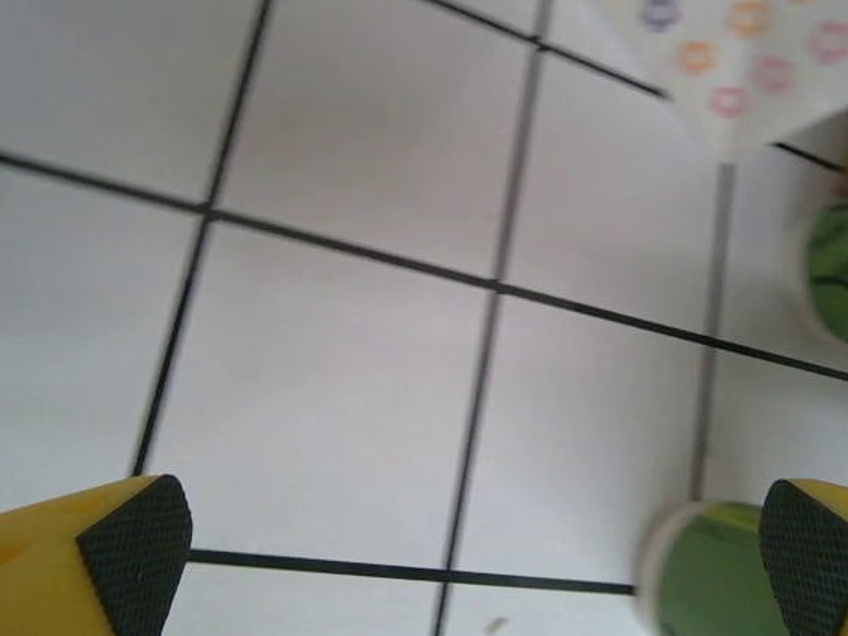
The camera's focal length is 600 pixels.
**Is the mint-green cup seen at (704, 594) leftward or rightward of the gripper?**
right

**Vertically, in the tool's frame, how far is it from the tool tip's line to the mint-green cup seen at (704, 594)? (in mm) No need to be exact.**
102 down

